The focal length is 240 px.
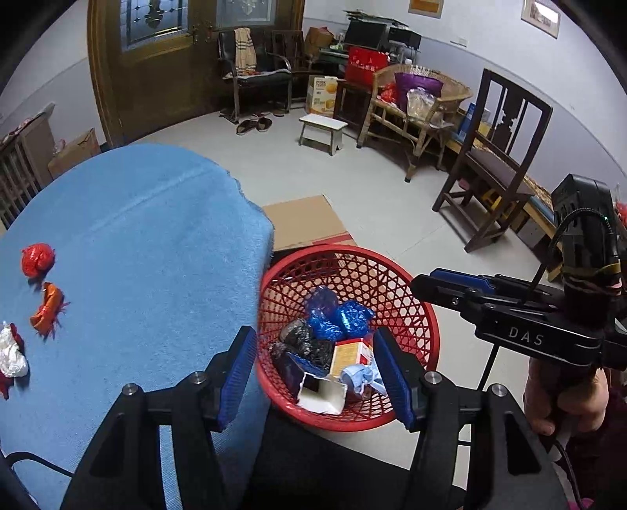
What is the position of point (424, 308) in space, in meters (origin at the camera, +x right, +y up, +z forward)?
(0.149, -0.052, 0.296)

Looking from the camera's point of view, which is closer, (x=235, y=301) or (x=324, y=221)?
(x=235, y=301)

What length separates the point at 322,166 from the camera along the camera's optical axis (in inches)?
57.49

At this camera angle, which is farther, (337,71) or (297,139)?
(337,71)

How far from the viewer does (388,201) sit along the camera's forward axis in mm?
1318

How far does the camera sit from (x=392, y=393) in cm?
8.3

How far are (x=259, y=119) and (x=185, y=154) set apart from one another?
1.758 m

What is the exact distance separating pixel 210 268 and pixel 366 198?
1.215m

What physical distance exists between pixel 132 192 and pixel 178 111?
2390 mm

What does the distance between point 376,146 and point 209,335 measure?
1958 mm

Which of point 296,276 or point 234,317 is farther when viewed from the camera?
point 296,276

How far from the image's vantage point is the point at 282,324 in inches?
14.18

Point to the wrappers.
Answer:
[47,306]

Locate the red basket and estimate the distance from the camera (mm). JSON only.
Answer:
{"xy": [425, 314], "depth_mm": 293}

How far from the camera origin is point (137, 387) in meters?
0.062

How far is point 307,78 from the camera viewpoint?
197.7 cm

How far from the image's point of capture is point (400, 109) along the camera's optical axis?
129.5 centimetres

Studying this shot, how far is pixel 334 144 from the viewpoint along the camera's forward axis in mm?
1506

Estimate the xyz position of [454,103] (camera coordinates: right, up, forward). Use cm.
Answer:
(93.2, 109.2, 109.2)
